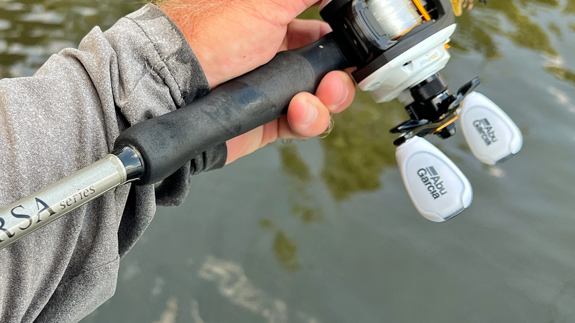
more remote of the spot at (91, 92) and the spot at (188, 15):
the spot at (188, 15)
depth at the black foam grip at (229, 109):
10.7 in
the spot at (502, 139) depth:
12.0 in
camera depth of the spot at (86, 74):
10.7 in
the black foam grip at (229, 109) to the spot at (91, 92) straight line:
2.3 in
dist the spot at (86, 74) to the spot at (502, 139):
7.7 in
